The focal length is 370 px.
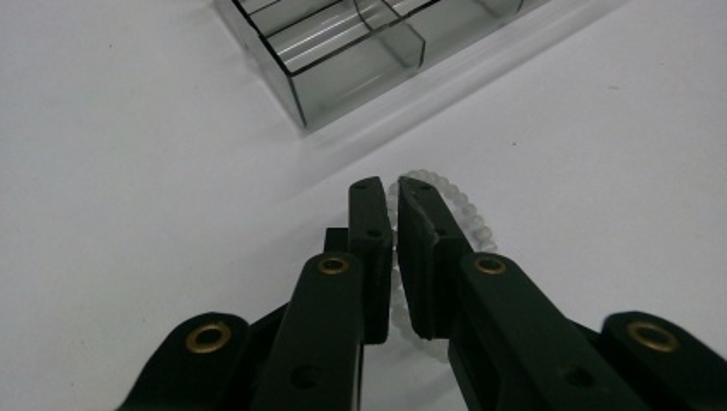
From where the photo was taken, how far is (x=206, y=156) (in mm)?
171

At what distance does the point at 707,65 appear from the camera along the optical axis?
0.176 m

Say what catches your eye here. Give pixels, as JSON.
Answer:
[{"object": "bracelet", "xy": [467, 216]}, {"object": "clear compartment box", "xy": [343, 52]}]

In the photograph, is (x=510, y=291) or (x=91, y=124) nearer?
(x=510, y=291)

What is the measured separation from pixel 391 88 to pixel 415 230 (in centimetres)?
10.7

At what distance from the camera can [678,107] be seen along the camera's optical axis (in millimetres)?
168

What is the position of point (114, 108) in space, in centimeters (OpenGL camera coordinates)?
(-12.5, 4.9, -18.5)

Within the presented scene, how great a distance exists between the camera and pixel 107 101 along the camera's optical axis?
0.613 feet

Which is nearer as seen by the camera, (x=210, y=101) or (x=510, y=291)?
(x=510, y=291)

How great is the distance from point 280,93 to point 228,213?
0.210 feet

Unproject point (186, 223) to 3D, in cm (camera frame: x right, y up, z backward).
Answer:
(-7.6, -0.8, -15.8)

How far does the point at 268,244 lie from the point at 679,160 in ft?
0.583

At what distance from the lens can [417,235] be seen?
0.299 ft

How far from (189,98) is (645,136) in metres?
0.213

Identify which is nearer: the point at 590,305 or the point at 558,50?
the point at 590,305

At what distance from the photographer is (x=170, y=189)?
165 mm

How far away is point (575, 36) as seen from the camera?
0.612 ft

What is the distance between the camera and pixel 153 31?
205mm
